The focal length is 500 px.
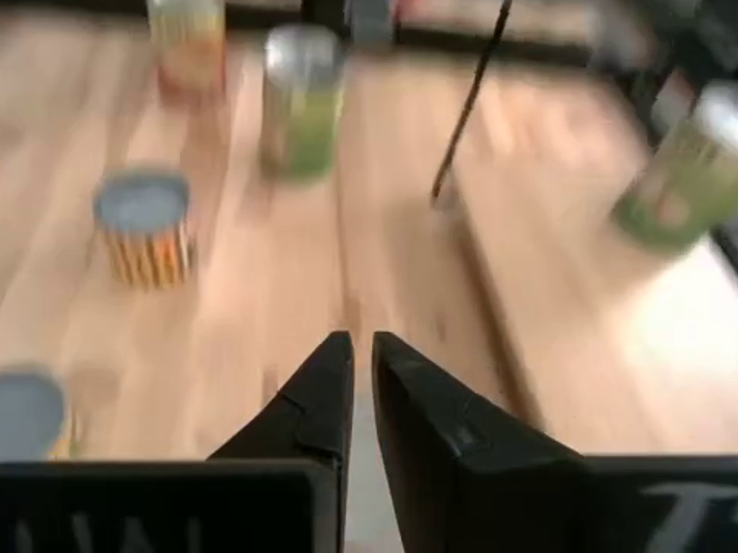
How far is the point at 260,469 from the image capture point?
35 millimetres

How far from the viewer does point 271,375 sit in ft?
1.066

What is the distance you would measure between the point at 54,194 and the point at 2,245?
6.0 centimetres

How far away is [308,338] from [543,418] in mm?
156

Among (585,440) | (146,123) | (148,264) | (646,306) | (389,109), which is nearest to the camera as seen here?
(585,440)

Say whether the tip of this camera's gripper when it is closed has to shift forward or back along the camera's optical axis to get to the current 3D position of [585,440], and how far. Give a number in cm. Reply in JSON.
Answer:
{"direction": "forward", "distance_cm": 18.6}

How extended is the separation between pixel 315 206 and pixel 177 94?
0.595ft

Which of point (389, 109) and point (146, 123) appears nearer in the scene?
point (146, 123)

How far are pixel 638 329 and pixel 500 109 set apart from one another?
12.17 inches

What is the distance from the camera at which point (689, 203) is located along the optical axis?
0.368 meters

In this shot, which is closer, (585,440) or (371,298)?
(585,440)

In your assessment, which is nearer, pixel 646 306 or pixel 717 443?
pixel 717 443

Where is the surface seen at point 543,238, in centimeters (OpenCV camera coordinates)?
(13.0, -2.8, 39.2)

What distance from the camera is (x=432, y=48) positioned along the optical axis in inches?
23.85

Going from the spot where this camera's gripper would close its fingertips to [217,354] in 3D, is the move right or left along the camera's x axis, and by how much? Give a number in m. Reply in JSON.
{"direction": "left", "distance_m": 0.101}

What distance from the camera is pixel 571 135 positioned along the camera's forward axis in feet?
1.842

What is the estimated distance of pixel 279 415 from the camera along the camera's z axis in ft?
0.223

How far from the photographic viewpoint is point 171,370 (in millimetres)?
312

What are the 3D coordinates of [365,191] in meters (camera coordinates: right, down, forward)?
(-0.005, -0.076, 0.448)

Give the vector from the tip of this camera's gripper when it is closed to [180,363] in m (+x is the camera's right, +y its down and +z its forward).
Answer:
(-0.124, 0.038, 0.207)

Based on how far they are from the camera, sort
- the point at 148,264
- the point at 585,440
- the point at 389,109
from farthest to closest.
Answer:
the point at 389,109, the point at 148,264, the point at 585,440

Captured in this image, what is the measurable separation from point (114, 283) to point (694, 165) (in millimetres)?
406

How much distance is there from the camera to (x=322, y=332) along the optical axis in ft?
1.155

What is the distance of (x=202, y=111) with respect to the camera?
1.556ft

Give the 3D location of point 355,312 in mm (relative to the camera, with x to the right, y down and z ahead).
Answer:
(-11, 27, 368)

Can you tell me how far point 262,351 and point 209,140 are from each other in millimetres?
224

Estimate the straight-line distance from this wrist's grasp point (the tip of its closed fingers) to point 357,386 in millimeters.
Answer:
230
